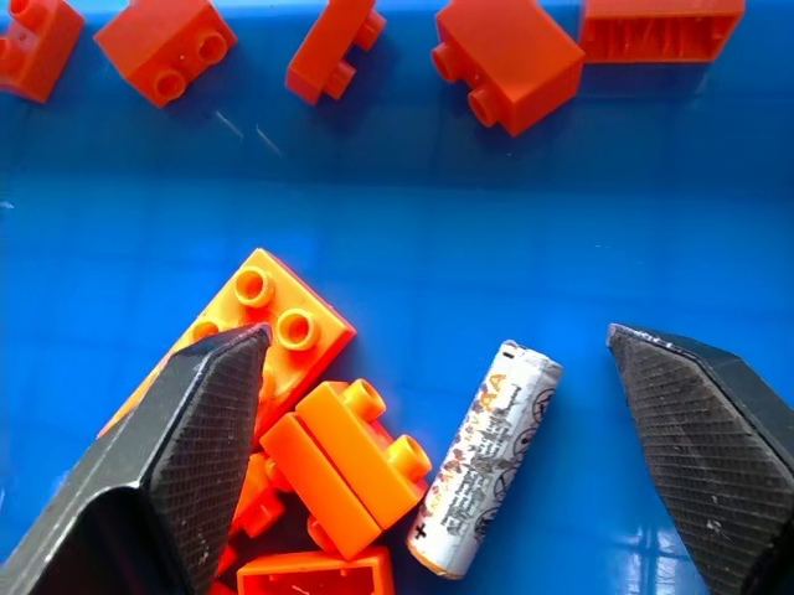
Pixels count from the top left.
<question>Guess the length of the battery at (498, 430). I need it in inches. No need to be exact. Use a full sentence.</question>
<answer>The actual length of the battery at (498, 430) is close to 2 in.</answer>
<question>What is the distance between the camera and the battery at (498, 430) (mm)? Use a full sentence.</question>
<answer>The range from the camera to the battery at (498, 430) is 97 mm.</answer>
